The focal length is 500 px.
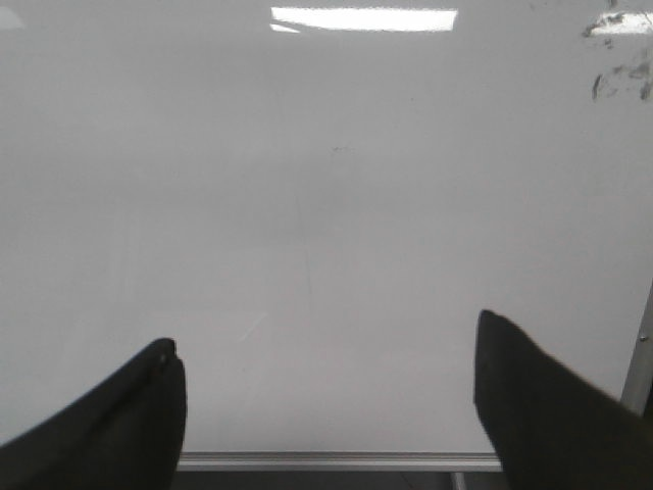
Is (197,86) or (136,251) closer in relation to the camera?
(197,86)

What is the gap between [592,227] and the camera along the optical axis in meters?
0.336

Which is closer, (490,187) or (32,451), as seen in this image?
(32,451)

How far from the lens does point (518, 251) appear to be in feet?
1.121

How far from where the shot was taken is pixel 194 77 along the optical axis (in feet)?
0.988

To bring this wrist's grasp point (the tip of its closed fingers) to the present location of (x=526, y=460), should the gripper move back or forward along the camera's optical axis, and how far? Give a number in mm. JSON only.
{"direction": "back", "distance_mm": 24}

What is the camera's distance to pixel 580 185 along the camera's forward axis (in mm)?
326

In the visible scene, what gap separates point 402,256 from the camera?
34.3 cm

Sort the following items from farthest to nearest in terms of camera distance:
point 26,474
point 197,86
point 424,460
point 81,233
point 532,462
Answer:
point 424,460 → point 81,233 → point 197,86 → point 532,462 → point 26,474

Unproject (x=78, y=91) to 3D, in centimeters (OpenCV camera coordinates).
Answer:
(-14.7, -8.5, 30.5)

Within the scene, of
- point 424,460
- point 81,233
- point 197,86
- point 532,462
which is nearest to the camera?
point 532,462

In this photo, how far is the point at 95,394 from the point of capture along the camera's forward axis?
8.7 cm

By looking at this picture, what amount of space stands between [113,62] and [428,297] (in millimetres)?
251

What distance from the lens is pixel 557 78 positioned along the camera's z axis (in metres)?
0.302

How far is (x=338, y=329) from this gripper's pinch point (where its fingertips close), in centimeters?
25.0

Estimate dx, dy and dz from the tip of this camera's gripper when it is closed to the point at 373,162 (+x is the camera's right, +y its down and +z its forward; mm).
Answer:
(29, -77, 203)

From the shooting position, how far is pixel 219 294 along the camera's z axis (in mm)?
354

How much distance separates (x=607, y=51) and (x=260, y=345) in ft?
0.962

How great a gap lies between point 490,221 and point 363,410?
0.175 m

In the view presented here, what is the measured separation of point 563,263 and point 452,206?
89 mm

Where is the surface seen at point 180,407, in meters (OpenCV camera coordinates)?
(-0.031, 0.038, 0.110)

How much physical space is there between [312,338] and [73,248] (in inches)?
6.91

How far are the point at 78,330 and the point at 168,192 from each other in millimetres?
129

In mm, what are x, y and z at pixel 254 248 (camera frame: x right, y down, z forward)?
(-47, 10, 341)

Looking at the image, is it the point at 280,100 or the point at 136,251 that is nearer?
the point at 280,100

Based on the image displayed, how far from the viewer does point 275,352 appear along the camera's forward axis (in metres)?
0.372

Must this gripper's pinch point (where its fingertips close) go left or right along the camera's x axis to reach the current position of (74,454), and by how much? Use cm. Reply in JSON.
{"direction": "left", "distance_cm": 3.7}
